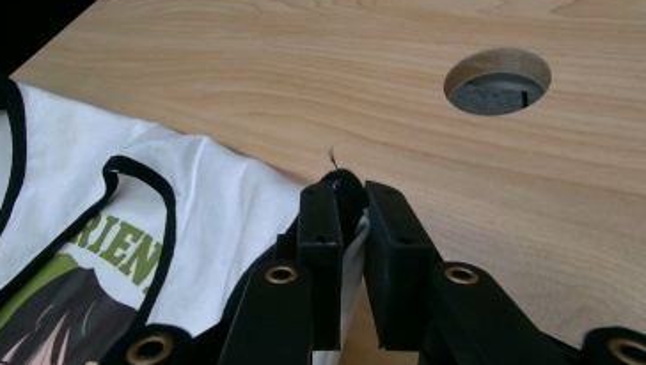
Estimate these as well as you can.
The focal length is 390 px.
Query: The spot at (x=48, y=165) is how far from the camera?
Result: 10.5in.
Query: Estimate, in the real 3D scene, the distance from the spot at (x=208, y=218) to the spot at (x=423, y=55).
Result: 6.1in.
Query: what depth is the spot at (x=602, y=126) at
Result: 6.5in.
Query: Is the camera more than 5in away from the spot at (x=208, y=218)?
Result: Yes.
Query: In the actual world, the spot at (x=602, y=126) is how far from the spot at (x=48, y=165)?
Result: 13.0in.
